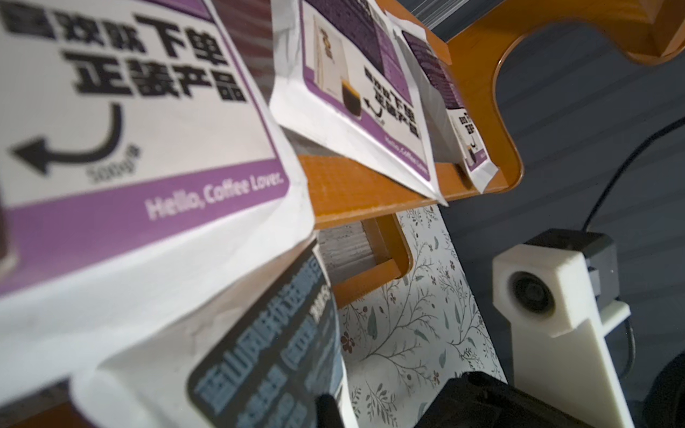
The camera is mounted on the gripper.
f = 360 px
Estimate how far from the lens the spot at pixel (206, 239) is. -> about 2.3 in
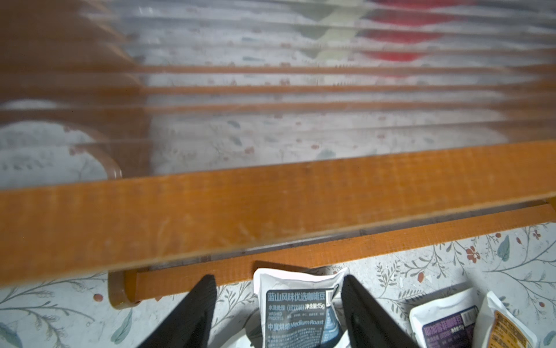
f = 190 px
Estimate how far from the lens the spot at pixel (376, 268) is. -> about 8.5 in
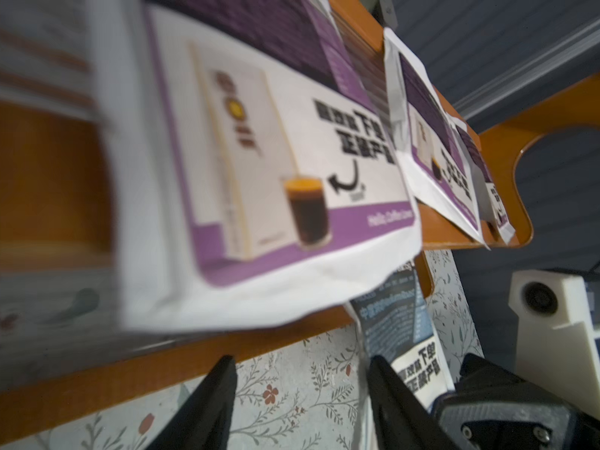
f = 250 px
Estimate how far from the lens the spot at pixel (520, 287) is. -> about 6.8 in
